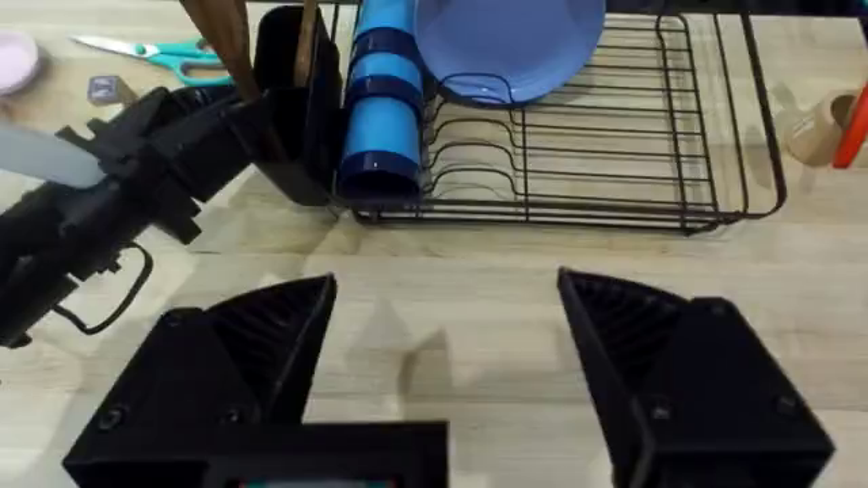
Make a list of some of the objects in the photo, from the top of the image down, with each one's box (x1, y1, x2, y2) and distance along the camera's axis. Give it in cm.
blue plate: [415, 0, 606, 104], 50.2 cm
wooden utensil: [293, 0, 319, 87], 43.6 cm
black utensil holder: [254, 5, 346, 206], 40.8 cm
black wire dish rack: [340, 14, 787, 235], 55.2 cm
blue cup: [350, 27, 425, 72], 47.0 cm
pink round object: [0, 30, 39, 95], 55.9 cm
teal handled scissors: [72, 35, 232, 87], 55.9 cm
blue cup: [344, 52, 423, 119], 45.8 cm
small wooden cube: [88, 76, 137, 107], 51.9 cm
beige cup: [785, 91, 859, 167], 50.9 cm
blue cup: [338, 96, 420, 199], 42.6 cm

